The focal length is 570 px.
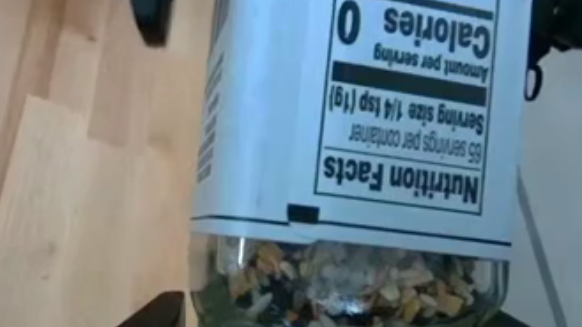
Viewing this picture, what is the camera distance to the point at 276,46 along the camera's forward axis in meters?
0.074

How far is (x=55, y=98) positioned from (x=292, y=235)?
0.362 metres

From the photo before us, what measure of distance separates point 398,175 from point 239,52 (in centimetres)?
2.6

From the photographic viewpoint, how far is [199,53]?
50.1cm

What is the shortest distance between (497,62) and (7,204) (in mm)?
318

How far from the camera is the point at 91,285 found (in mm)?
331

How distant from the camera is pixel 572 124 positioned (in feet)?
10.276

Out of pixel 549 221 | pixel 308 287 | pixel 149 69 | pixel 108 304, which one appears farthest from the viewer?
pixel 549 221

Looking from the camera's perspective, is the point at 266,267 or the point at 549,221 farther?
the point at 549,221

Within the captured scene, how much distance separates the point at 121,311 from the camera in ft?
1.089

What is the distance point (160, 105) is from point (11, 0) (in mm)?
130

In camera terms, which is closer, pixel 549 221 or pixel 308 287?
pixel 308 287

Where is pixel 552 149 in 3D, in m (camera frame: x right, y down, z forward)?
(1.245, -0.061, 2.849)

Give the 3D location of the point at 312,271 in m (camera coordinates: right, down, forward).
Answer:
(0.003, 0.013, 0.071)

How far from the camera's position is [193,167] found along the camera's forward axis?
0.427 m

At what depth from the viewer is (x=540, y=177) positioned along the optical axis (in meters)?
2.629

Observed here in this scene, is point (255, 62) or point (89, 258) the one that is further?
point (89, 258)

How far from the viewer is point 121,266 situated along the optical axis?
34.8 centimetres

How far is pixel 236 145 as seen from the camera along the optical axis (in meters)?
0.073

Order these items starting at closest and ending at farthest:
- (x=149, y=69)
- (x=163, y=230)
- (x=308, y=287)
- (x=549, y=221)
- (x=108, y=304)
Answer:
(x=308, y=287) → (x=108, y=304) → (x=163, y=230) → (x=149, y=69) → (x=549, y=221)

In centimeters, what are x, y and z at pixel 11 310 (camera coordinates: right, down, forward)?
(-15.3, 8.0, 29.6)
